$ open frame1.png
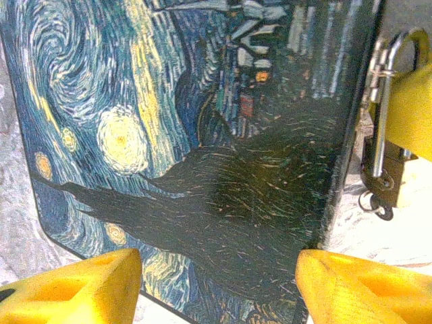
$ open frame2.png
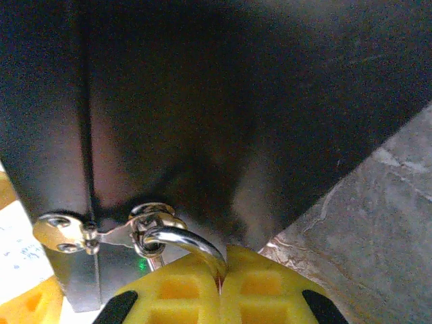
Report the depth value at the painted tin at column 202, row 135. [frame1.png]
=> 4 inches.
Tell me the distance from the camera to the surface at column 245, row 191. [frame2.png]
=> 3 inches.
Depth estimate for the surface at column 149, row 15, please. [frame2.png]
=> 2 inches.
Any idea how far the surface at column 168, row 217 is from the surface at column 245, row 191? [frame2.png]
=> 1 inch.
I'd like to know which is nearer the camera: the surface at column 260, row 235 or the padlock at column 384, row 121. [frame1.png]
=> The padlock at column 384, row 121.
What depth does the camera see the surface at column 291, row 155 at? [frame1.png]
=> 3 inches.
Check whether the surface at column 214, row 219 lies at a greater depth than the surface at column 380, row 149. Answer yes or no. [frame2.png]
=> Yes.
